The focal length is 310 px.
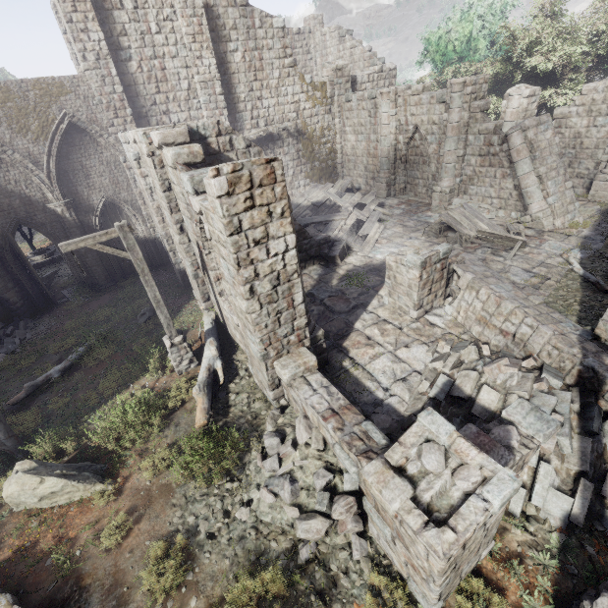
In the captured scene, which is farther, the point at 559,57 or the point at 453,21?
the point at 453,21

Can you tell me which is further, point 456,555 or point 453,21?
point 453,21

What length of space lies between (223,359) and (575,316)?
33.8 ft

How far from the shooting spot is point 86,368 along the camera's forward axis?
37.0ft

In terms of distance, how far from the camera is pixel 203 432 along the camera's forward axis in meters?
7.76

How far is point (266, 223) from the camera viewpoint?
5.80 m

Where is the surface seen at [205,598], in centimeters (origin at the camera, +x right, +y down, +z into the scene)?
(-155, 463, 496)

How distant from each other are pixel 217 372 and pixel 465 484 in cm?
735

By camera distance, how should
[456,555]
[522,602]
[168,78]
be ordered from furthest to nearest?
[168,78]
[522,602]
[456,555]

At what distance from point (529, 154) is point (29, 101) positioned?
2194 cm

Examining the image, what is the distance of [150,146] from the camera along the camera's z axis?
347 inches

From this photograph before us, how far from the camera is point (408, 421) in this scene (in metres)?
6.73

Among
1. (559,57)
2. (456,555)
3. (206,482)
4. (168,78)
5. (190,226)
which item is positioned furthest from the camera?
(559,57)

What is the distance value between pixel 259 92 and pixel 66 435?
19911 millimetres

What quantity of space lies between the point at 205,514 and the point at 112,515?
2.05 metres

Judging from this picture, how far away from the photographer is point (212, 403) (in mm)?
8530

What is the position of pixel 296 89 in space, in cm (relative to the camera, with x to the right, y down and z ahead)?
(-52, -1380, 2020)

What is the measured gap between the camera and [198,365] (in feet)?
33.2

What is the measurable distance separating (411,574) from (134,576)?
460 cm

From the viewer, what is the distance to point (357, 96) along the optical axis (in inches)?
798

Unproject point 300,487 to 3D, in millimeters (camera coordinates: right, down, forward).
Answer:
(-77, 3460, 5934)

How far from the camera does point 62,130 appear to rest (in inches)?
583

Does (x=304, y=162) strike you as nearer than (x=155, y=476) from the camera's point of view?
No
